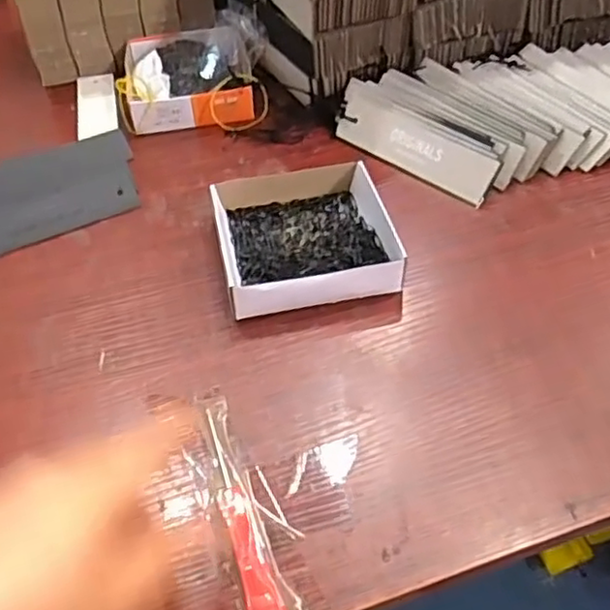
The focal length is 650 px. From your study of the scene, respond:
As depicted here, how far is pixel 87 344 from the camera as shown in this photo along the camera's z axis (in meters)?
0.37

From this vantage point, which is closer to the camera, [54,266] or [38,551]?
[38,551]

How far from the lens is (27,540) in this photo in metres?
0.19

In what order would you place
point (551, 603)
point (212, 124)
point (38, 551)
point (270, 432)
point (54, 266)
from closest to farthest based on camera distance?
point (38, 551)
point (270, 432)
point (54, 266)
point (212, 124)
point (551, 603)

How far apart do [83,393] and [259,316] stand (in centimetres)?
10.7

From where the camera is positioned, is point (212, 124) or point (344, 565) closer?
point (344, 565)

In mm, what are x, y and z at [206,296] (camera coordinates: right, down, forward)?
(-60, -6, 396)

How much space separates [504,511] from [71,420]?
217 mm

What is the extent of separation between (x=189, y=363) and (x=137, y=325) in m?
0.04

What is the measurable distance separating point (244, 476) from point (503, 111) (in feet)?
1.07

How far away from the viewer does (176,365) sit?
364 mm

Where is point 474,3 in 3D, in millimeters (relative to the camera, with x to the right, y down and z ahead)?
(131, -235, 502)

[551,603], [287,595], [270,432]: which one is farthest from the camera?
[551,603]

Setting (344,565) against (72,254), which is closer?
(344,565)

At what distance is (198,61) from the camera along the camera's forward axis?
1.708 feet

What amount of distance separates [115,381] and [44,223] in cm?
15.1

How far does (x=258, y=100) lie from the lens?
521mm

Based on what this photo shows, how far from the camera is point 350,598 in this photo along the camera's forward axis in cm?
28.5

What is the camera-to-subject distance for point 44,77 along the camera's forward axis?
561mm

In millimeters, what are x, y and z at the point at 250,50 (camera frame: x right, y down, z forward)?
(-46, -214, 536)

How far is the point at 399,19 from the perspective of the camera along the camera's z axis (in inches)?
19.64

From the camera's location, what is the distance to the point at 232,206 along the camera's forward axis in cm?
44.1

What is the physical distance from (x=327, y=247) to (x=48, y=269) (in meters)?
0.18
